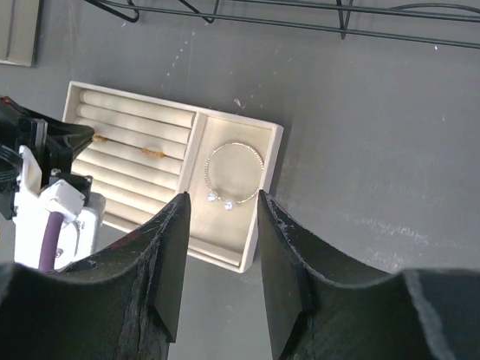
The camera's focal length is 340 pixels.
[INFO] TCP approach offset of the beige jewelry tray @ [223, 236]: 6.9 cm
